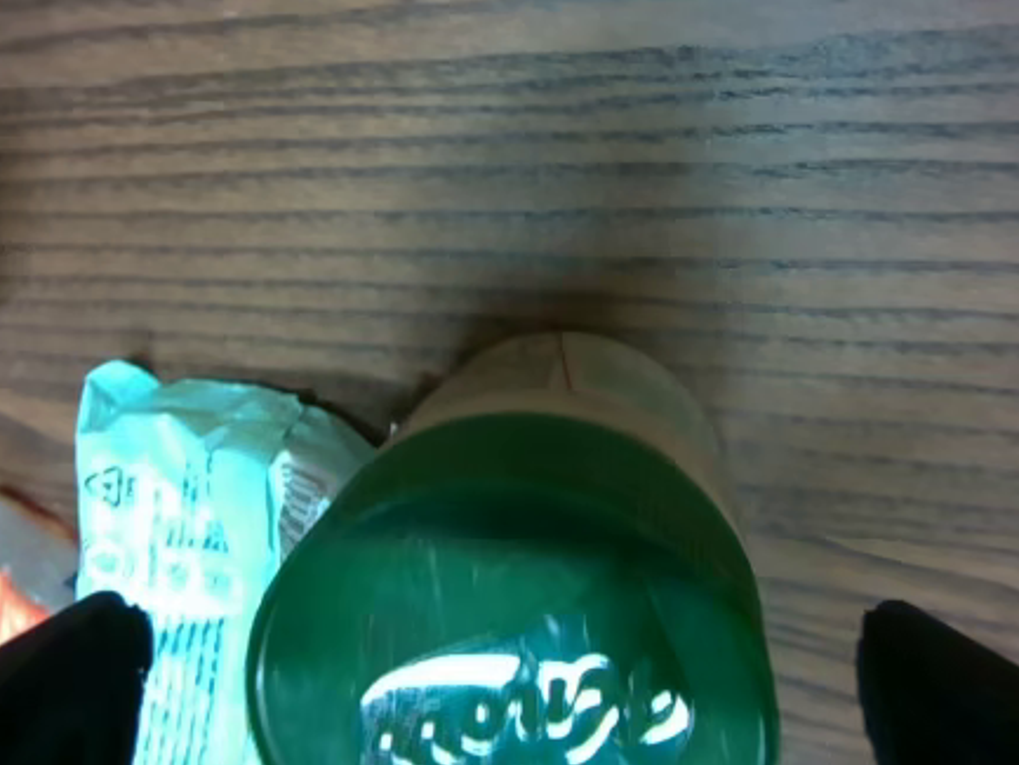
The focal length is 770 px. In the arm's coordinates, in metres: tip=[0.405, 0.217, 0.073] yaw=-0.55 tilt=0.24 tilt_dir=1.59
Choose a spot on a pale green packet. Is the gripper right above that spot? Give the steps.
Pale green packet: pixel (212, 462)
Going straight down, the gripper lands at: (516, 637)
Offset right in the picture ≈ -0.074 m
Offset up in the picture ≈ -0.004 m
Picture right, in the arm's axes = (cos(yaw), sin(yaw)) = (cos(-0.55), sin(-0.55)) = (0.853, -0.523)
Picture up, in the arm's axes = (-sin(yaw), cos(yaw)) = (0.523, 0.853)
Move = offset right · picture right + offset up · picture up = -0.074 · (0.853, -0.523) + (-0.004) · (0.523, 0.853) = (-0.065, 0.035) m
Goal = tip + move = (0.405, 0.217) + (-0.065, 0.035) = (0.340, 0.252) m
Distance to move = √((-0.065)² + 0.035²) = 0.074 m
Lined up (within 0.02 m)? 0.074 ≥ 0.02, so no
